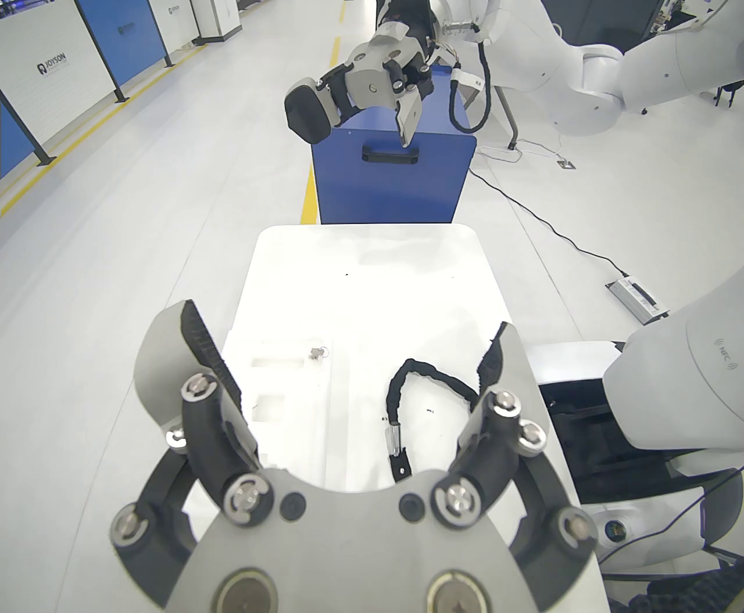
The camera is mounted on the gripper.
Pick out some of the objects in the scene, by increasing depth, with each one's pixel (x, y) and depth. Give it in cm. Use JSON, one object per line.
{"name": "blue box", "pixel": [364, 174], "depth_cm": 73.9}
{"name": "silver power adapter", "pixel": [647, 309], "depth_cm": 127.5}

